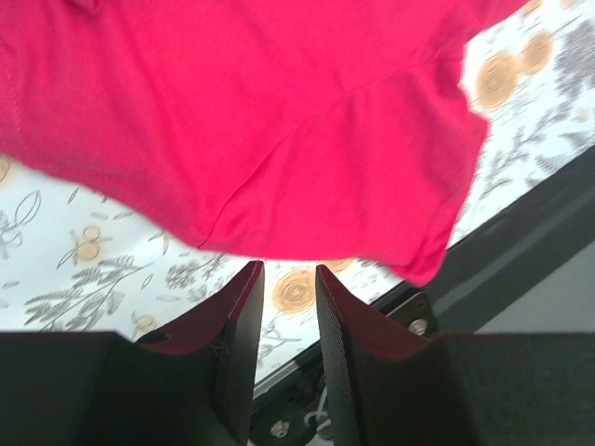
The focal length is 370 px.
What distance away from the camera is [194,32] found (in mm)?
183

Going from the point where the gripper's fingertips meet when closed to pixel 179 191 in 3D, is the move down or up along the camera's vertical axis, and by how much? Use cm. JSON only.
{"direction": "up", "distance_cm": 3.7}

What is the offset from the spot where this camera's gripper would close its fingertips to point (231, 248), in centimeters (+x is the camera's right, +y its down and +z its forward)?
(-3.5, -0.4, 8.1)

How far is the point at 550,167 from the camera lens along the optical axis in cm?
32.9

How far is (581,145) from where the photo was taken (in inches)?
13.09

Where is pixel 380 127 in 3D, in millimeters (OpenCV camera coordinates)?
(60, -66, 243)

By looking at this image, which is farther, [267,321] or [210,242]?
[267,321]

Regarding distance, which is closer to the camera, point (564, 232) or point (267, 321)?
point (267, 321)

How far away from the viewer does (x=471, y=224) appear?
317 mm

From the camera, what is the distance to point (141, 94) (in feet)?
0.593

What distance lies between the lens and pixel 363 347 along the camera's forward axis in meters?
0.063

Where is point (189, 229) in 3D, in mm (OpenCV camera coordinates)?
(-59, 2, 213)

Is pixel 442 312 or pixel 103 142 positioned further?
pixel 442 312

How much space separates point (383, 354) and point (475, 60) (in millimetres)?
278

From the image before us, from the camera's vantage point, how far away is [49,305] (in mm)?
210

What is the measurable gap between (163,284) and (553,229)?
0.374 meters

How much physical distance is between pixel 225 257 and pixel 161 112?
3.87 inches

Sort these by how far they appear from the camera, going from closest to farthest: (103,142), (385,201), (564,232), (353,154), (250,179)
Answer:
1. (103,142)
2. (250,179)
3. (353,154)
4. (385,201)
5. (564,232)

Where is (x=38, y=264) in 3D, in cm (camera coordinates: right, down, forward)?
(-13.9, 2.1, 19.9)

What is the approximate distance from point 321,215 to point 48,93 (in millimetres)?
165

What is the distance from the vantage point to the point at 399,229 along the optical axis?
27.7 centimetres

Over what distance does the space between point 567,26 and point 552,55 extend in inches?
0.83

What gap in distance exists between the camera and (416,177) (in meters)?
0.270

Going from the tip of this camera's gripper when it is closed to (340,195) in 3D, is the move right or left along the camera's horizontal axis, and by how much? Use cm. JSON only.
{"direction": "right", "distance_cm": 3.6}

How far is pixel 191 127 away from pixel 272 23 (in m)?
0.071

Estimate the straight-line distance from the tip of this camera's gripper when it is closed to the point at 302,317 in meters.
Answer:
0.146

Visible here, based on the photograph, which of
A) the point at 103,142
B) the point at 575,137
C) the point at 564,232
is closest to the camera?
the point at 103,142
